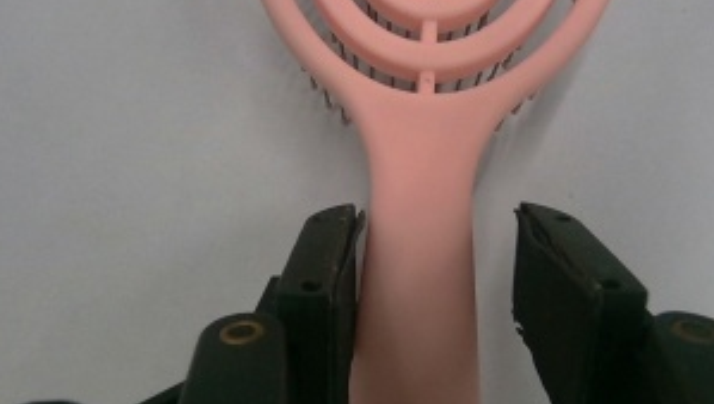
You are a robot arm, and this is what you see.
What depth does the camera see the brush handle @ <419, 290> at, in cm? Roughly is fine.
about 9 centimetres
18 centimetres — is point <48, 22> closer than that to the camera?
yes
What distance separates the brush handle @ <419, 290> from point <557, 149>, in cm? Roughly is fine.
about 6 centimetres
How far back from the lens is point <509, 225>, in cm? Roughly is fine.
about 12 centimetres
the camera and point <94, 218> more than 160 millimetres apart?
no
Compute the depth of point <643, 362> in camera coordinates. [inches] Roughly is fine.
about 3 inches
